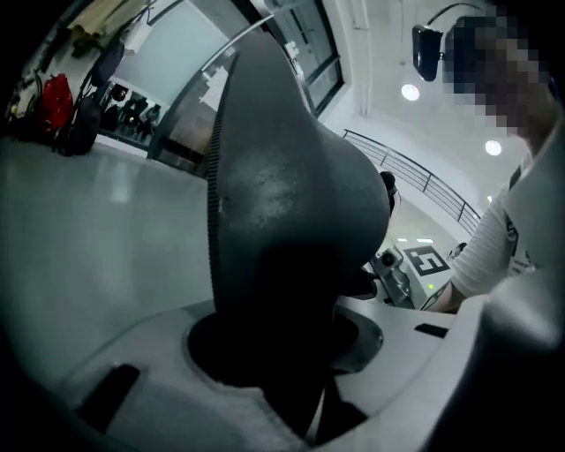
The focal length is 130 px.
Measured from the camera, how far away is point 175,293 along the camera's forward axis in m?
0.336

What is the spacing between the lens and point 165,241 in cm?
48.6

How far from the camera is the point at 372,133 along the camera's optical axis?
3561 mm

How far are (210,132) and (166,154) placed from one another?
0.712m

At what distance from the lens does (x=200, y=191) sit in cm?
138.8

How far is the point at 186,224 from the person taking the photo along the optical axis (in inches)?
27.74

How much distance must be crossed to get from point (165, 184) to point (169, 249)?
0.862 meters

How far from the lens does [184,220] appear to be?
0.729 meters

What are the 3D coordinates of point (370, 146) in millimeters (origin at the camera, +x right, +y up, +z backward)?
(2899, 2600, -3589)

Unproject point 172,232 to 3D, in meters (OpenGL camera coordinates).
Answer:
(-0.558, -0.042, -0.565)

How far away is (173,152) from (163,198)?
3.954 feet

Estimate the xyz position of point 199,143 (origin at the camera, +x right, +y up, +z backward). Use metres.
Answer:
(-1.231, 1.193, -1.599)

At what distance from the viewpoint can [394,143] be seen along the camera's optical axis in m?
3.189

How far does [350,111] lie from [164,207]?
574.3 centimetres

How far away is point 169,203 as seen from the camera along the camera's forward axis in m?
0.756

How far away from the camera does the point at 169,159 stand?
1396mm

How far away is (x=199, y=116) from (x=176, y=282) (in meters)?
2.092
